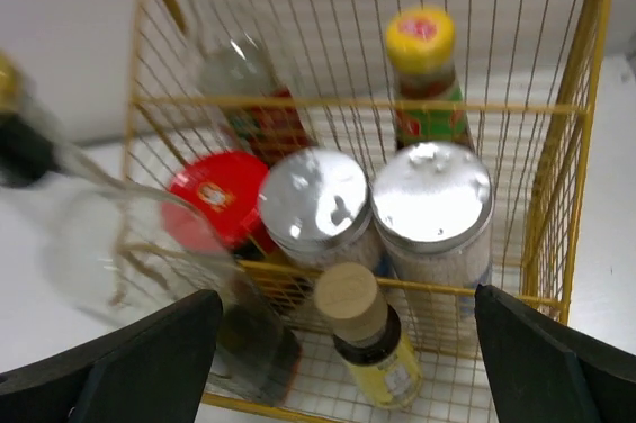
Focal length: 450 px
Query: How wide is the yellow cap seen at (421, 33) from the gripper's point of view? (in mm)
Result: about 31 millimeters
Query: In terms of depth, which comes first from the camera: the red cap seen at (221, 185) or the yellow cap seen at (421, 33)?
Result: the yellow cap
